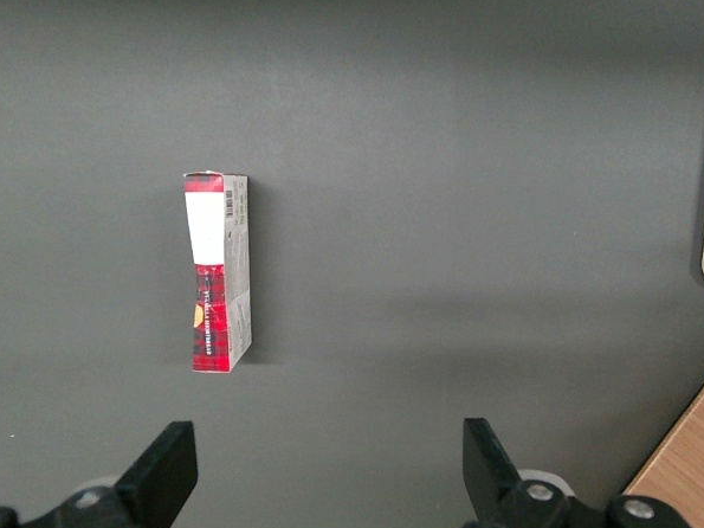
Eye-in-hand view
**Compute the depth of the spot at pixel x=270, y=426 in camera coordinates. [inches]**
Roughly 23.0in.

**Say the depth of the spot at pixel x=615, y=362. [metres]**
The spot at pixel x=615, y=362 sits about 0.562m away.

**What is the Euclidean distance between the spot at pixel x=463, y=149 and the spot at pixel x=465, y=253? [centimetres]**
Close to 11.9cm.

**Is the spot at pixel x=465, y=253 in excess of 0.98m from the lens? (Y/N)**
N

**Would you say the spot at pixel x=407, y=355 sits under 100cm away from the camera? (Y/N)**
Y

